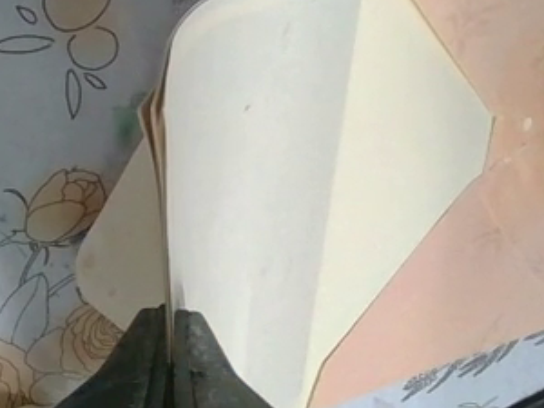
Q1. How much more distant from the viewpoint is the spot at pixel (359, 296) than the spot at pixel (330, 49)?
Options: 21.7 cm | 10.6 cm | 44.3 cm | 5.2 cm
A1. 5.2 cm

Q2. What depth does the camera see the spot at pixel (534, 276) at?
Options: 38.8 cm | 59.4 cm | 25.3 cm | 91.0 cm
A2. 25.3 cm

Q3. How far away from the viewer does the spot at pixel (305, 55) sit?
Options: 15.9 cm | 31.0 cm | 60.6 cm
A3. 15.9 cm

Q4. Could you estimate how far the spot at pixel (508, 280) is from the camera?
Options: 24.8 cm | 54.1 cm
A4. 24.8 cm

